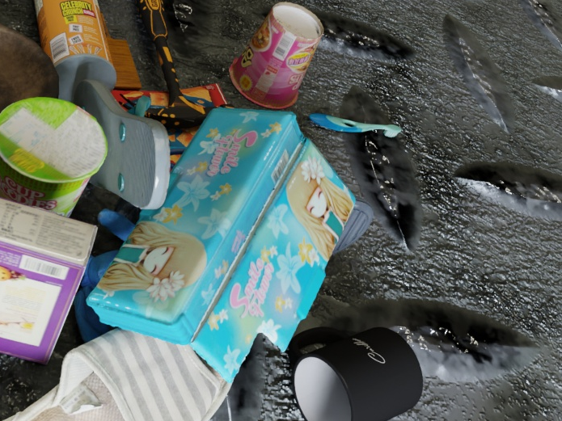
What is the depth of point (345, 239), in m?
0.71
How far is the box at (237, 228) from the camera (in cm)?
61.5
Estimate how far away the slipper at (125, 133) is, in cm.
68.7
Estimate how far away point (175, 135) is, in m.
0.81
